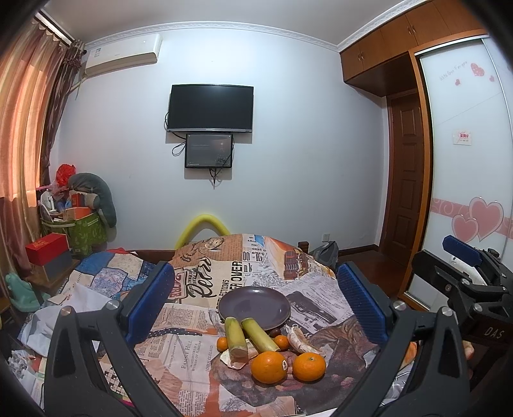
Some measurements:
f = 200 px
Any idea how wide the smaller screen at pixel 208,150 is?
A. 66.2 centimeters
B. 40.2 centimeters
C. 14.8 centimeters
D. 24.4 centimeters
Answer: B.
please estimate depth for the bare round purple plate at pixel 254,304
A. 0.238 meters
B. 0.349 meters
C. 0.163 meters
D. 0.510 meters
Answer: D.
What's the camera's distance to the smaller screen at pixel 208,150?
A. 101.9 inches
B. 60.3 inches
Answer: B.
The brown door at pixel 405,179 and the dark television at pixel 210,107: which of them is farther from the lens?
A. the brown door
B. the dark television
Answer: A.
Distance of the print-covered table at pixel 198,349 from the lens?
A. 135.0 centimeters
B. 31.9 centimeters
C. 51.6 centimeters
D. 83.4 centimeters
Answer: B.
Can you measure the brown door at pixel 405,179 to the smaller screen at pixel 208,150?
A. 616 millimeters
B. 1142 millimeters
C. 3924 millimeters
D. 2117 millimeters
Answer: D.
